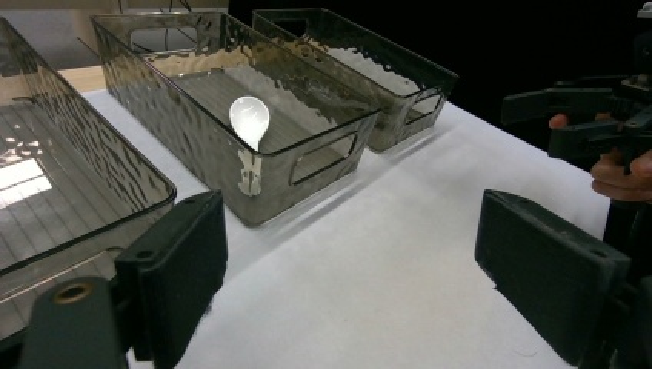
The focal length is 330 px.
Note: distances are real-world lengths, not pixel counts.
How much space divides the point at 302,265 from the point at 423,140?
274mm

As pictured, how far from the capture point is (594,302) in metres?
0.06

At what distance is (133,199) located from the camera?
0.23 metres

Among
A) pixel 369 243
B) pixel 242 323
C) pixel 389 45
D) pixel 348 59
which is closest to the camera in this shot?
pixel 242 323

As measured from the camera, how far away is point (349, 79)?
38.1 cm

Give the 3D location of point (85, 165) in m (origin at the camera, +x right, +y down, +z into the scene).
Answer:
(-0.200, -0.016, 0.275)

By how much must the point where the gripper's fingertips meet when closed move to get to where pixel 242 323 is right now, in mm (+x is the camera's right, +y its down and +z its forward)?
(-63, 81, 99)

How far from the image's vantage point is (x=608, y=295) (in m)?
0.06

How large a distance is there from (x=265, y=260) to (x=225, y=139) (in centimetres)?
9.5

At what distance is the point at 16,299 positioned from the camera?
0.14m

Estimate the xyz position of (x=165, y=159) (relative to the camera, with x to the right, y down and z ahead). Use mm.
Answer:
(-148, -24, 307)

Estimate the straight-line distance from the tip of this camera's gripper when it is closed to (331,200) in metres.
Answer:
0.20

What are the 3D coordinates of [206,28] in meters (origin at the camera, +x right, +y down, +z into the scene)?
(-0.150, -0.197, 0.418)

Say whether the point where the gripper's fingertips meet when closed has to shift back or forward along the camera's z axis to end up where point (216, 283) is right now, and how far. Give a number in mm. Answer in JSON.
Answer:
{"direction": "back", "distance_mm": 25}

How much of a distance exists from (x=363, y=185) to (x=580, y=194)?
12.41 inches

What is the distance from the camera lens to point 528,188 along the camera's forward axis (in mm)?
424

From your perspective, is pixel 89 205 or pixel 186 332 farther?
pixel 89 205

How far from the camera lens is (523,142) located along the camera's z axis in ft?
1.73

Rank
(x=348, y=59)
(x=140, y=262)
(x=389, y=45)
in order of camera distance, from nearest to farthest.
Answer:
(x=140, y=262)
(x=389, y=45)
(x=348, y=59)

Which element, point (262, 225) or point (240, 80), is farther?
point (240, 80)

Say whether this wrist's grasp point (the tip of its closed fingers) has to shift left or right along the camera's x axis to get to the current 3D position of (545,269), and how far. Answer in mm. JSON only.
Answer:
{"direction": "right", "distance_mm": 36}

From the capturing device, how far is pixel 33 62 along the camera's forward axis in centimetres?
26.6

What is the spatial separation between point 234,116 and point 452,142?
29.9 cm

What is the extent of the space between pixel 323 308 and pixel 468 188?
0.802 feet

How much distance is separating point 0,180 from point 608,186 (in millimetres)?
488

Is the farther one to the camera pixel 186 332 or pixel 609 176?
pixel 609 176

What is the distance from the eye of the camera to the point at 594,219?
40.5 centimetres
